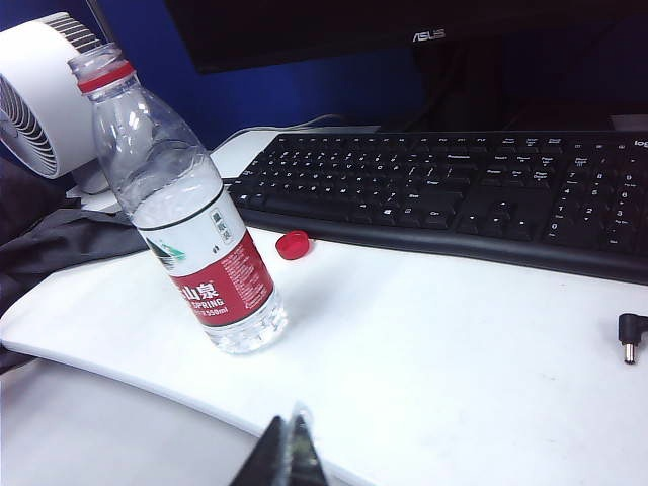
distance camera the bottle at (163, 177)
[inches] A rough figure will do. 11 in.
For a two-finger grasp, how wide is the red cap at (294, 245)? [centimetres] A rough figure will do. 3 cm.
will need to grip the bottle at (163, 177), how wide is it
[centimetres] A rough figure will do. 6 cm.
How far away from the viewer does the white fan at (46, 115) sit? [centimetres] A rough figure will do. 59 cm.
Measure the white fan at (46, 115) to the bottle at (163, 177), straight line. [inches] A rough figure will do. 17 in.
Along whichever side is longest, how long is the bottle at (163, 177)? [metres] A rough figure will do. 0.22 m.
